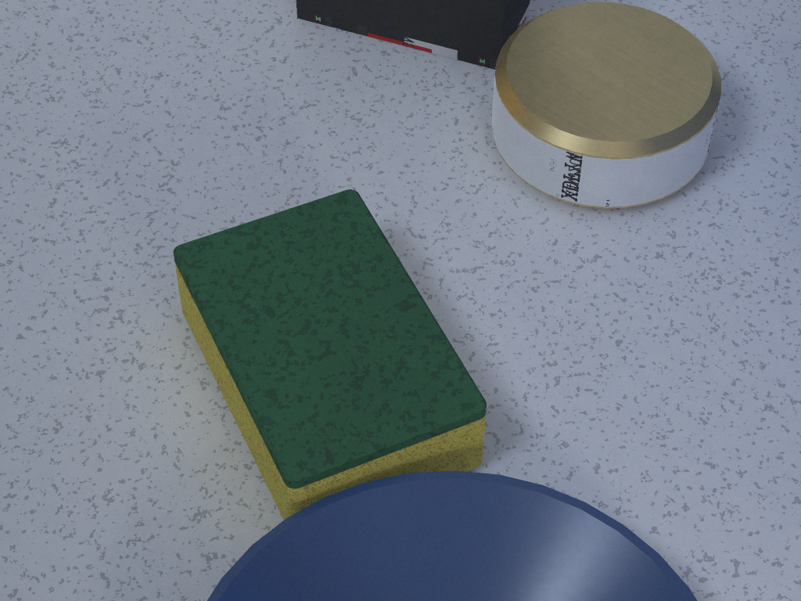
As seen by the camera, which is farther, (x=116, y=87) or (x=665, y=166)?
(x=116, y=87)

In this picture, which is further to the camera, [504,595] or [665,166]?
[665,166]

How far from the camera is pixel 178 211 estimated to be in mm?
618

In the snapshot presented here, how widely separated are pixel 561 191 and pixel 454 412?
12.9cm

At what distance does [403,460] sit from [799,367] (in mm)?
150

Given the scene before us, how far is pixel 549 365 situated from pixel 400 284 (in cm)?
6.3

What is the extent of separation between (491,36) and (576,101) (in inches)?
2.55

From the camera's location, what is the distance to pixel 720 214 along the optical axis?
619 mm

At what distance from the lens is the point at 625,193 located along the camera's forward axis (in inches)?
23.97

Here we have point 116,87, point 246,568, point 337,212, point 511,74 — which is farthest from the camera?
point 116,87

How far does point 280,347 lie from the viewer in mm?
534

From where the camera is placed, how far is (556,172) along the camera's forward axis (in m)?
0.61

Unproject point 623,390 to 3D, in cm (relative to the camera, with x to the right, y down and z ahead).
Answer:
(7.6, 3.1, 56.6)

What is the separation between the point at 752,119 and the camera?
2.137 feet

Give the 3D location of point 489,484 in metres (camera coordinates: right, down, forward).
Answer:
(0.028, 0.057, 0.514)

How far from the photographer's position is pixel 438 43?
0.67 metres

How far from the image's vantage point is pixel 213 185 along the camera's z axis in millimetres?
627
